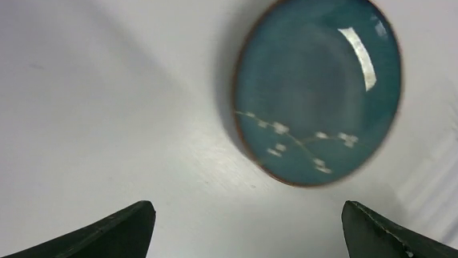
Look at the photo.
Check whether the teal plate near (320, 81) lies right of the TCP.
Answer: Yep
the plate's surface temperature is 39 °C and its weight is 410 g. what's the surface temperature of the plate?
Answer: 39 °C
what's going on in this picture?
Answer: a shiny teal plate with a pale blossom branch design sits on a plain white surface, with two dark gripper fingers poking in at the bottom.
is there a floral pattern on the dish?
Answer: yes, there is
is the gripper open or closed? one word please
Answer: open
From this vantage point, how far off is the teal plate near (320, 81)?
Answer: 343mm
